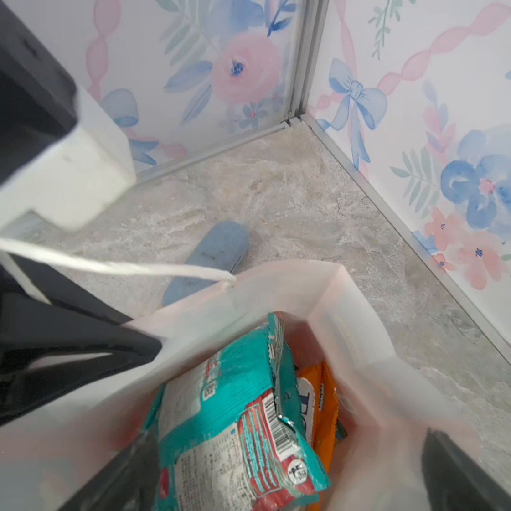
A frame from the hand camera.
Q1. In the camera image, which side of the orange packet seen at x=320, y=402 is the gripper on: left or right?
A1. Left

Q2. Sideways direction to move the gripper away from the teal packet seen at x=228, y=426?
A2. Right

